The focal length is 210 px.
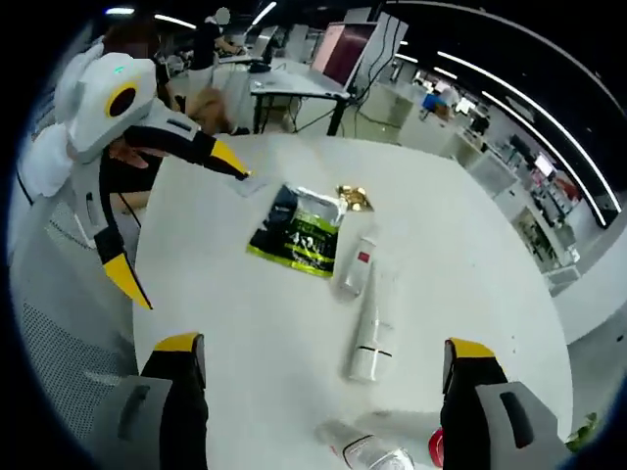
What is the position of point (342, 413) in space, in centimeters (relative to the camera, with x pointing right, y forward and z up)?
(1.8, 17.0, -18.4)

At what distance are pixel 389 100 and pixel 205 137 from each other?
3726 millimetres

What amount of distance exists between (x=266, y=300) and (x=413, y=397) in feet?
0.74

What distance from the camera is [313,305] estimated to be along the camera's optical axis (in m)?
0.24

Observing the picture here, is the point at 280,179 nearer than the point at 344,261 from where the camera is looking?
No

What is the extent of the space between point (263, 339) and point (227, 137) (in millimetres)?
465

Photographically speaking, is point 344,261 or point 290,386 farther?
point 344,261

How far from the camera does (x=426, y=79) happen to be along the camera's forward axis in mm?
3452

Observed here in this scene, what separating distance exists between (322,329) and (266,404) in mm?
110

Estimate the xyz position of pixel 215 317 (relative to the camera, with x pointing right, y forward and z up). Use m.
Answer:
(-0.124, 0.199, -0.082)

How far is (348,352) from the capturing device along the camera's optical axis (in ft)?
0.71

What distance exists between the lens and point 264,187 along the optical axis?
34.2 cm

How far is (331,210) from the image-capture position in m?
0.35

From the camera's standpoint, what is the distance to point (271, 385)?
17.4cm

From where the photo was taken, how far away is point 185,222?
25.7 centimetres

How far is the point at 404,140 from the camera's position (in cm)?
254.5

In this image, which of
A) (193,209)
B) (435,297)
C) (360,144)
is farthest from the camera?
(360,144)

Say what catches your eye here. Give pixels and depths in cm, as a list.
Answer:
- desk [460, 255]: 38.5 cm
- green packet [299, 233]: 29.5 cm
- white tube [369, 338]: 20.5 cm
